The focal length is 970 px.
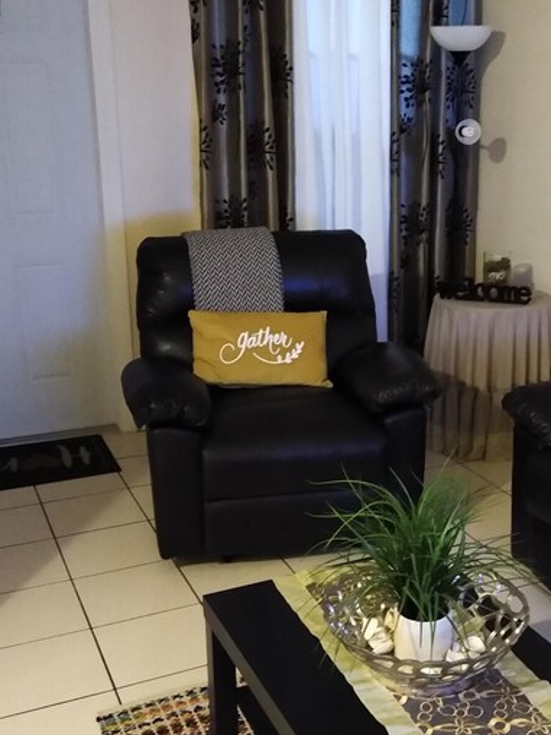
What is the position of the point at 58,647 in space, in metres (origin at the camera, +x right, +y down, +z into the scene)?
(-0.59, 0.76, 2.66)

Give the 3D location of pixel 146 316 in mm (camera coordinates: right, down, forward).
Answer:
(-462, -185, 3530)

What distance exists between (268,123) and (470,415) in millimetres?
1467

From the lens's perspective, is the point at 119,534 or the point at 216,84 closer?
the point at 119,534

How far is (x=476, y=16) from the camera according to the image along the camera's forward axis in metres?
4.34

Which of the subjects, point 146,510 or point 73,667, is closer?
point 73,667

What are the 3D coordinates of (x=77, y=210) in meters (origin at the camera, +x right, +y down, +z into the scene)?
(-0.83, -0.66, 4.15)

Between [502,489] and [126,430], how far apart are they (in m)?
1.71

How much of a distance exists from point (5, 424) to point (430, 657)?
3.03 metres

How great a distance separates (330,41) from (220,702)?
2964 mm

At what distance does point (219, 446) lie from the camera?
2922 millimetres

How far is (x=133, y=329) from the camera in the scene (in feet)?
14.0

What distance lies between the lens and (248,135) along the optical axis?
408cm

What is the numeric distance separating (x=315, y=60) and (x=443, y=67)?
0.60 meters

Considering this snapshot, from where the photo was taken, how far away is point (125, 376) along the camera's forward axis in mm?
3259

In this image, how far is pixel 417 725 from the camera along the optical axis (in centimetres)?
156

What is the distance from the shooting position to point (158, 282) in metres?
3.53

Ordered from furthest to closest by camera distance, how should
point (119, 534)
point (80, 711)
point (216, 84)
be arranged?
point (216, 84) > point (119, 534) > point (80, 711)

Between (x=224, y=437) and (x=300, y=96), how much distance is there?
1814mm

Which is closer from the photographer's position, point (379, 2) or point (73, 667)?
point (73, 667)

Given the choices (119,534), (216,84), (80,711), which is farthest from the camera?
(216,84)

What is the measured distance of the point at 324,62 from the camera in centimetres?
413

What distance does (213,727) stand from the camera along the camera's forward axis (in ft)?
6.81
